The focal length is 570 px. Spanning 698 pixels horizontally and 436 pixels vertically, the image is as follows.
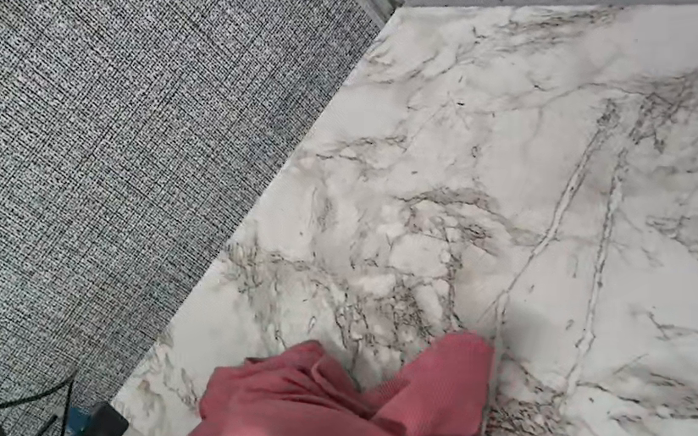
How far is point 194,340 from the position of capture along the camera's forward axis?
2.005 ft

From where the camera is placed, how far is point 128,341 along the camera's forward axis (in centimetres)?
70.8

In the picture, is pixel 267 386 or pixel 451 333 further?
pixel 267 386

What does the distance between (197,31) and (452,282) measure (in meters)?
0.411

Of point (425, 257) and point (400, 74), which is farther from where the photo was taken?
point (400, 74)

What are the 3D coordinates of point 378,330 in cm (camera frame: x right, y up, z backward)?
(1.8, -8.0, -46.3)

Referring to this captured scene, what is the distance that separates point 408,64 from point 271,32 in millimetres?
184

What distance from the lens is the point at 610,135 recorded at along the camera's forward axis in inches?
16.84

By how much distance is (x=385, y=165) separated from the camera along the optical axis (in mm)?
565

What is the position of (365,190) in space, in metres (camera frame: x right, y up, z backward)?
(0.011, 0.027, -0.564)

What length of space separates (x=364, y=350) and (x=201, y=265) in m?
0.347

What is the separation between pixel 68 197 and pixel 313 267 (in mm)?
307

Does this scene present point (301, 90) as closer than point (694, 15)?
No

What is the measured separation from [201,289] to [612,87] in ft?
1.476

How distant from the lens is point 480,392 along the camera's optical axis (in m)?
0.363

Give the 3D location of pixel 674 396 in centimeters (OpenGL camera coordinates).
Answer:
(15.6, -8.1, -32.6)

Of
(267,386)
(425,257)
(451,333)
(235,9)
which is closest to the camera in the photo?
(451,333)

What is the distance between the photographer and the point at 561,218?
1.368ft

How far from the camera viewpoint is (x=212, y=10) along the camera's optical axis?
647mm

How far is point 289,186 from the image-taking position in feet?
2.151

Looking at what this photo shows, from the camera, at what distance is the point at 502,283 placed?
418 millimetres

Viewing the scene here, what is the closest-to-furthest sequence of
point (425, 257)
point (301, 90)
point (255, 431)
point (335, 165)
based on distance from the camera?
point (255, 431)
point (425, 257)
point (335, 165)
point (301, 90)

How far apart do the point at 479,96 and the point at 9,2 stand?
481 millimetres
